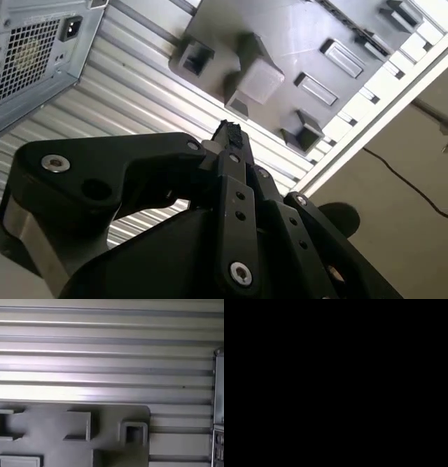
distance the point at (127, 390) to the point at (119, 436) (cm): 6.3
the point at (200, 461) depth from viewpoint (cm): 37.0
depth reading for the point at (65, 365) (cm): 36.9
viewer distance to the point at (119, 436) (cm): 35.9
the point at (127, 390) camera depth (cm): 37.0
